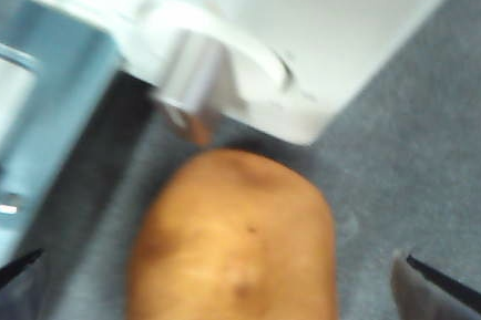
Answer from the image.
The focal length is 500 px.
Work out where to send the fingers, relative to themselves, to reach the potato. -> right 0.1 centimeters, down 0.3 centimeters and back 0.8 centimeters
